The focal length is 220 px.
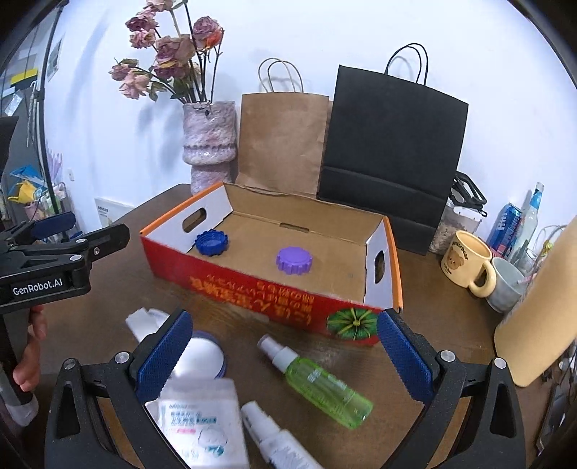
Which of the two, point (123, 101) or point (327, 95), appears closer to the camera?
point (327, 95)

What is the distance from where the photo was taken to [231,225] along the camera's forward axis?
0.419 m

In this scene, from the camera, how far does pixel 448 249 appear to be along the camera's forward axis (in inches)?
14.08

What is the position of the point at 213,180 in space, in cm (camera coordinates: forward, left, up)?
(48.9, 17.0, 15.1)

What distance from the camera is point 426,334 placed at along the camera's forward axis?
0.239 meters

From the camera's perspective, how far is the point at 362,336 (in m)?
0.217

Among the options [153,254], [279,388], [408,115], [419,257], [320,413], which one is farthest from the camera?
[419,257]

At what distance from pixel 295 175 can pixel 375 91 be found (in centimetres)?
23.7

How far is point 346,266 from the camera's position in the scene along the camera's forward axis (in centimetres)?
35.0

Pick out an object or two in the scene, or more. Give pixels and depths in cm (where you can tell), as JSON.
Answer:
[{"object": "white spray bottle", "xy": [278, 438]}, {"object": "open red cardboard box", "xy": [252, 285], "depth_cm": 22.1}, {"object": "white packet", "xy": [202, 426], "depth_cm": 11.0}, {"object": "purple ridged cap", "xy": [295, 261], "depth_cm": 32.1}, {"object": "blue ridged cap", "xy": [212, 244], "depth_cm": 33.3}, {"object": "green spray bottle", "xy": [317, 382], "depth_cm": 16.4}]

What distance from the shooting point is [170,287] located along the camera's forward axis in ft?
0.898

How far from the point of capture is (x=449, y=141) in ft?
0.917

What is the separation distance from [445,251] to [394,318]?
42.5 cm

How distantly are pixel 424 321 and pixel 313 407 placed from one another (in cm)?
20.0

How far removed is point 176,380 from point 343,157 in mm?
401

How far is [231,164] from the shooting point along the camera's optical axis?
0.523 meters

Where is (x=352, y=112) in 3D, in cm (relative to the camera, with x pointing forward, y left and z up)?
(32.3, -11.6, 22.8)

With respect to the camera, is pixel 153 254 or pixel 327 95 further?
pixel 327 95
